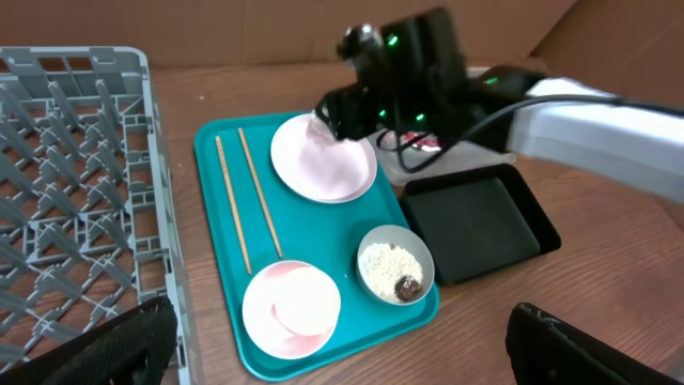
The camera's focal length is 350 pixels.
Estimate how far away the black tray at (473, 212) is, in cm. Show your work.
Real size ≈ 18.6 cm
Edge pixels: (463, 172), (497, 269)
Size in pixels = sqrt((497 - 463)^2 + (269 - 172)^2) = 103 px
Depth = focal length * real size / size in pixels = 350 * 18.6 / 103 = 63.2 cm
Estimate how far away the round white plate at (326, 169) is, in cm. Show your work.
Real size ≈ 18.2 cm
Edge pixels: (273, 140), (371, 183)
Size in pixels = sqrt((371 - 273)^2 + (183 - 140)^2) = 107 px
Depth = focal length * real size / size in pixels = 350 * 18.2 / 107 = 59.5 cm
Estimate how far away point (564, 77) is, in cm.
95.5
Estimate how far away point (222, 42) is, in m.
0.62
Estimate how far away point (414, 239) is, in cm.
54.1
